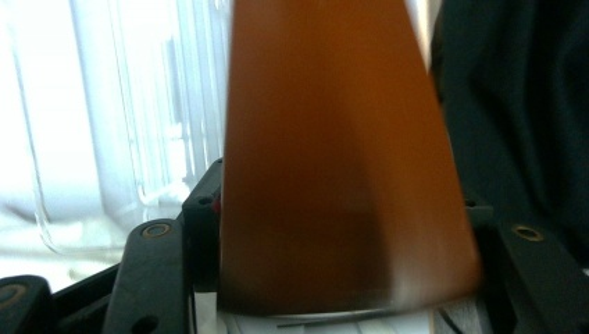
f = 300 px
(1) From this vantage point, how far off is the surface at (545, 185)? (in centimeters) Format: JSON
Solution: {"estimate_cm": 26.7}
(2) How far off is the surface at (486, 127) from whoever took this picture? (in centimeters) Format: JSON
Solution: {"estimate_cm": 27.3}
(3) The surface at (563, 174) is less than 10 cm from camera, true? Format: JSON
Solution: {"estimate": false}
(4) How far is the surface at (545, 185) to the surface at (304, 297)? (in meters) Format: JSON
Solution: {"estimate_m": 0.298}
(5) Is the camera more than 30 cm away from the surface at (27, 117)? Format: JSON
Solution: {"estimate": false}
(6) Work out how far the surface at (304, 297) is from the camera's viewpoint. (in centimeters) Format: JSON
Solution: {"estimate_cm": 6.9}
